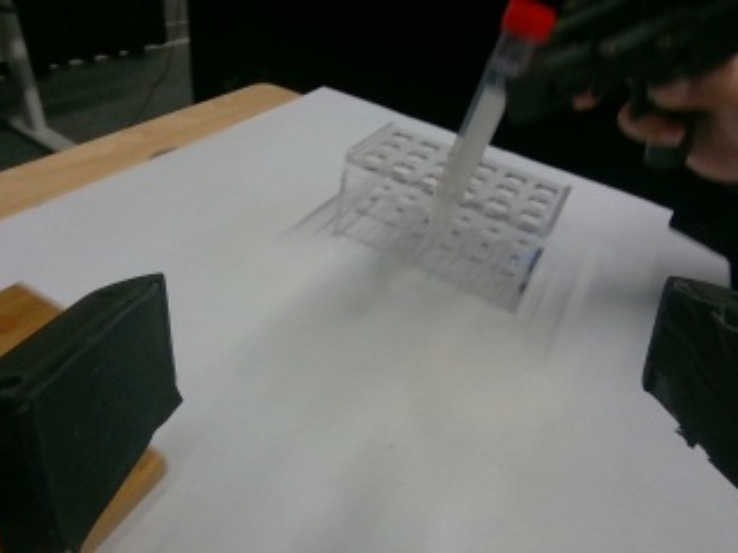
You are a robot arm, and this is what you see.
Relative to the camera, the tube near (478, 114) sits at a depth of 0.237 m.
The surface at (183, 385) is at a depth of 0.271 m.
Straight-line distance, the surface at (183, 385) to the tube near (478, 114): 0.208 m.
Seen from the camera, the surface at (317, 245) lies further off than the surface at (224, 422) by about 0.133 m.
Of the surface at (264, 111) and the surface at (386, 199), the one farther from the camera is the surface at (264, 111).
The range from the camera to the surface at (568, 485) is 0.263 m.
